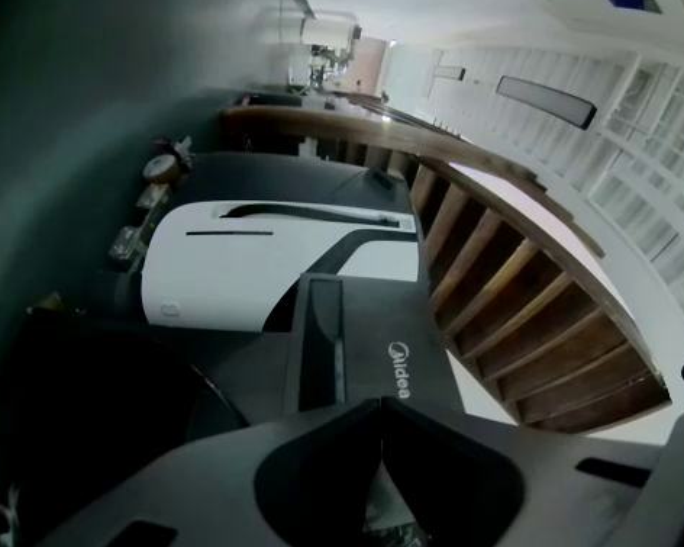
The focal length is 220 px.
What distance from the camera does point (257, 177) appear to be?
2.295ft

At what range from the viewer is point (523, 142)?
1.736m

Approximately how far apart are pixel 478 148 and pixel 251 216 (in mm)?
1745

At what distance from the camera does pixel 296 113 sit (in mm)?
1236

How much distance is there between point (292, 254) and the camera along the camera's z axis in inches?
22.60

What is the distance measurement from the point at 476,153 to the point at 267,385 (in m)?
1.904

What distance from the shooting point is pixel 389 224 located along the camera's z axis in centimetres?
67.5

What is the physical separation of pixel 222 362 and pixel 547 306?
1697 millimetres

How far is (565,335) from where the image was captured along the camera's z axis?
915 millimetres

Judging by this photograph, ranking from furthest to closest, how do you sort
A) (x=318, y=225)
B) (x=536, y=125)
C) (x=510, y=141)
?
(x=510, y=141), (x=536, y=125), (x=318, y=225)

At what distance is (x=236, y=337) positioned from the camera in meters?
0.305

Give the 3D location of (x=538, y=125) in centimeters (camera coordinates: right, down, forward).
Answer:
(194.8, -161.4, 150.4)

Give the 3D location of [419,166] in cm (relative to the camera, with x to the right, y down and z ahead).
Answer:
(53.1, -77.9, 143.0)

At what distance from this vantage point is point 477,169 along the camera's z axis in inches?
56.12

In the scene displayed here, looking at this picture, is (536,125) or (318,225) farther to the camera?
(536,125)

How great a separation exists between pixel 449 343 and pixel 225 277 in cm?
198.0

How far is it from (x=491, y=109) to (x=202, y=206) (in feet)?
11.532

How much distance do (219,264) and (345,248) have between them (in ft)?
1.082

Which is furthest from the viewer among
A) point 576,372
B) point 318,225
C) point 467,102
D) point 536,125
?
point 467,102

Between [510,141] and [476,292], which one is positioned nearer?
[476,292]

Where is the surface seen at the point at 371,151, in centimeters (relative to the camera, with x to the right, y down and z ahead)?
(22.9, -105.2, 176.4)

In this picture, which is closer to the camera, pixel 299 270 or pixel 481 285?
pixel 299 270

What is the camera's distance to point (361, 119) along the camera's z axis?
1290mm
